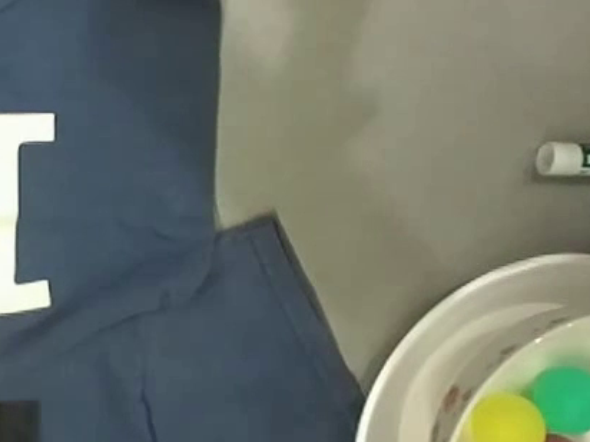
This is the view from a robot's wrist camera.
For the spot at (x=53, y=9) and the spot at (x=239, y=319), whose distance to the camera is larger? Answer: The spot at (x=239, y=319)
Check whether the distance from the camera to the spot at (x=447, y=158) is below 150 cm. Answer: Yes
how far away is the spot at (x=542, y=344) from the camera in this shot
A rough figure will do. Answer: 63 cm
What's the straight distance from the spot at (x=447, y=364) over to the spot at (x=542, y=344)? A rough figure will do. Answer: 5 cm
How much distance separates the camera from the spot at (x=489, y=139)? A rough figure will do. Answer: 62 cm
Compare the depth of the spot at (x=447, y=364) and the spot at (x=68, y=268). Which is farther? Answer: The spot at (x=447, y=364)
